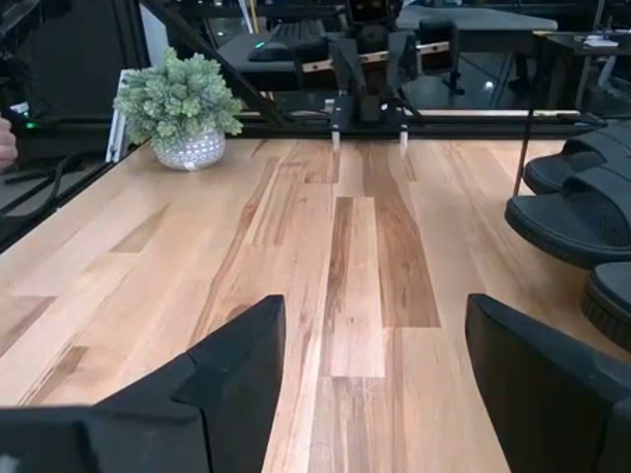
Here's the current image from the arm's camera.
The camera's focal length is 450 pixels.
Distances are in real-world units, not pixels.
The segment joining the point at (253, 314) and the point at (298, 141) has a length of 0.642 m.
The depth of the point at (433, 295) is 0.365 m.
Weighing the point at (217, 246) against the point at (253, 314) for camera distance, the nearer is the point at (253, 314).
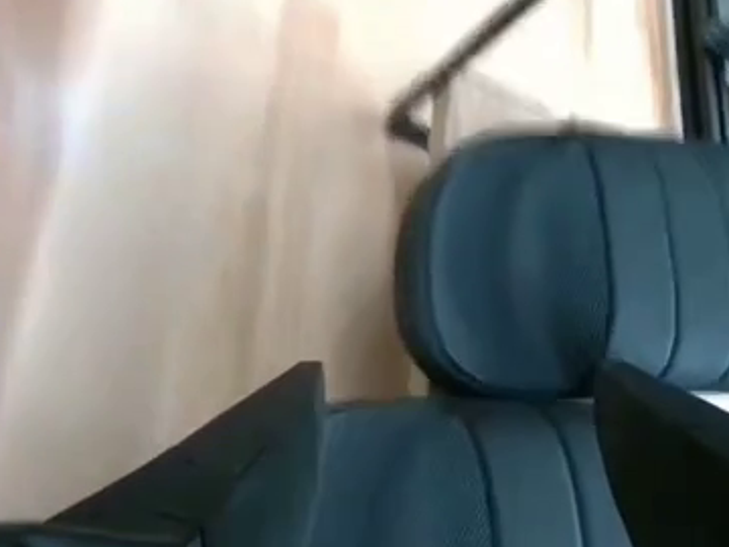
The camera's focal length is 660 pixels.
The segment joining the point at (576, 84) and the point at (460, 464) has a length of 0.254 m.
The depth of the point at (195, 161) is 0.231 m.
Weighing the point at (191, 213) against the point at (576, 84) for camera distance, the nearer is the point at (191, 213).
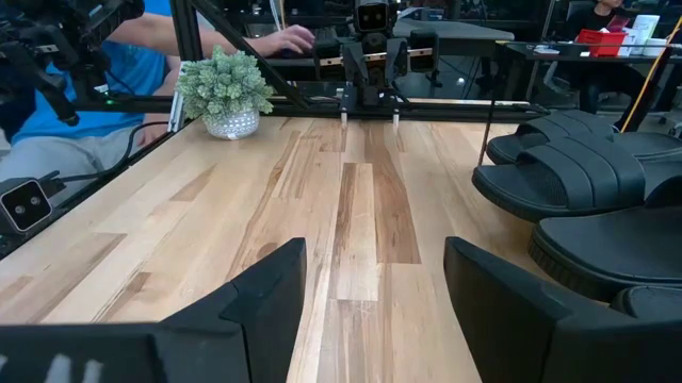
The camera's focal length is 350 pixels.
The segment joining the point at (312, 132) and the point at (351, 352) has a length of 0.464 m.
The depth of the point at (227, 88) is 0.530 m.
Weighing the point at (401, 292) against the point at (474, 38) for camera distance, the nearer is the point at (401, 292).
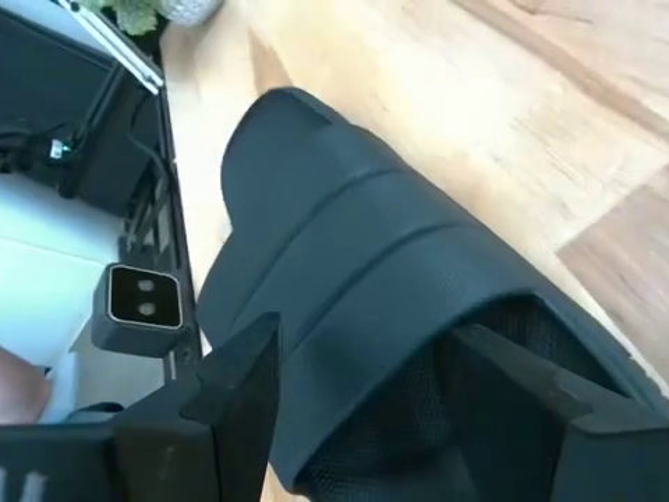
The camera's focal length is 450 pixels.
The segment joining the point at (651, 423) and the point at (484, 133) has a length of 0.125 m.
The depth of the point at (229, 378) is 0.071 m.
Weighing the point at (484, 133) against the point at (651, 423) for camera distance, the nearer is the point at (651, 423).
